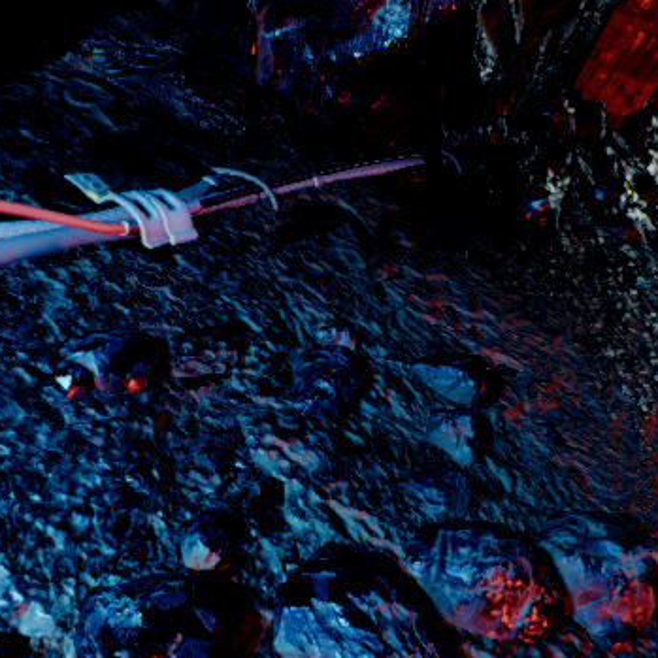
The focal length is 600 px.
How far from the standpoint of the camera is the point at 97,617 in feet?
2.77

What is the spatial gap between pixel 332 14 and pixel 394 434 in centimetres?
182

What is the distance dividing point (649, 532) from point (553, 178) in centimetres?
247

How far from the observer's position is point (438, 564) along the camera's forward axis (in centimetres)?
122

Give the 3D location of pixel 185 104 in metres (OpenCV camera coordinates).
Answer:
(-0.59, -0.90, 2.50)

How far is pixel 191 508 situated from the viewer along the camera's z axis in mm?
1146

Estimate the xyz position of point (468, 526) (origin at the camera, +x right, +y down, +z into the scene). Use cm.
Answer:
(29, 42, 127)

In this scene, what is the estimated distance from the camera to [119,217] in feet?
5.72

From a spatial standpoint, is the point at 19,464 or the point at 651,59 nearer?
the point at 19,464

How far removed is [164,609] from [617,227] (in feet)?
10.8

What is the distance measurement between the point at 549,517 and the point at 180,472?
3.06ft

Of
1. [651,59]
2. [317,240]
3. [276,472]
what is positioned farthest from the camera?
[651,59]

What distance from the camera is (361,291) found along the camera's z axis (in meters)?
2.01

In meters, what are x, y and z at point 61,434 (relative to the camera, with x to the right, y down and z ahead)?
(-0.53, 0.21, 1.14)

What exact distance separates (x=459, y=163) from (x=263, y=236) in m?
1.55

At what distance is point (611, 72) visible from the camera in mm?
4538

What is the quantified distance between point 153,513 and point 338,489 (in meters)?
0.42

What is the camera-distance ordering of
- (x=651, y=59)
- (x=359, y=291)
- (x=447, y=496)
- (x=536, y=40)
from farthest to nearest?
(x=651, y=59)
(x=536, y=40)
(x=359, y=291)
(x=447, y=496)

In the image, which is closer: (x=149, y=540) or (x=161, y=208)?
(x=149, y=540)

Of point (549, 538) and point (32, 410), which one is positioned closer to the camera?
point (32, 410)

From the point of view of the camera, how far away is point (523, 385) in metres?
1.97

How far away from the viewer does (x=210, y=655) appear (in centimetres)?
87

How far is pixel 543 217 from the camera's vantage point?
3071 mm
